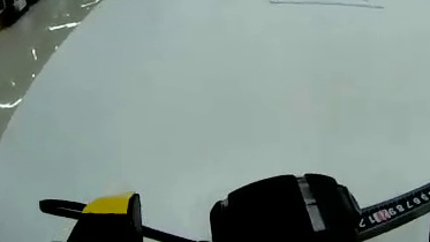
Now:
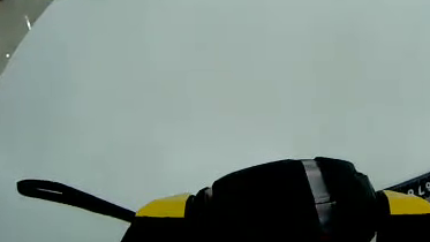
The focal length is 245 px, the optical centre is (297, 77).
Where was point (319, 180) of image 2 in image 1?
[308, 192]
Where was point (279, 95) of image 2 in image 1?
[280, 127]
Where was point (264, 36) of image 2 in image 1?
[266, 75]
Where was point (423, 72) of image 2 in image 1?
[413, 98]
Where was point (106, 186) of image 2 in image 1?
hidden
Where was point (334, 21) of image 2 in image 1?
[329, 58]
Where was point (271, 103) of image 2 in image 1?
[273, 134]
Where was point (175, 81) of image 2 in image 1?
[188, 116]
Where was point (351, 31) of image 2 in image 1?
[344, 66]
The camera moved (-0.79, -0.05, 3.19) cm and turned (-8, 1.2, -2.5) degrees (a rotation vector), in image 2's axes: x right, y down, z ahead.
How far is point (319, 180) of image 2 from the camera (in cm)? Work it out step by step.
Same point in image 1: (308, 192)
Lens distortion: too large to triangulate
Depth ≈ 9.1 cm
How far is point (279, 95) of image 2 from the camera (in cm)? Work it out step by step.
Same point in image 1: (280, 127)
Lens distortion: small
With the camera's turn undone = (280, 127) rotated by (8, -1.2, 2.5) degrees = (274, 91)
Disparity in x = 274 − 279 = -5 px, too small to triangulate
Depth ≈ 21.6 cm
